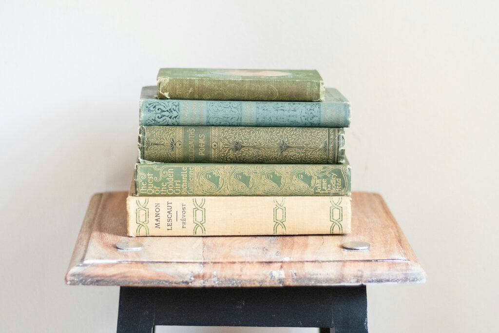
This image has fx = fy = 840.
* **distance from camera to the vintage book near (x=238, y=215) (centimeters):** 76.8
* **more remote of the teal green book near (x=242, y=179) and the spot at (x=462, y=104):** spot at (x=462, y=104)
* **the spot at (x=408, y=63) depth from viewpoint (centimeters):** 96.5
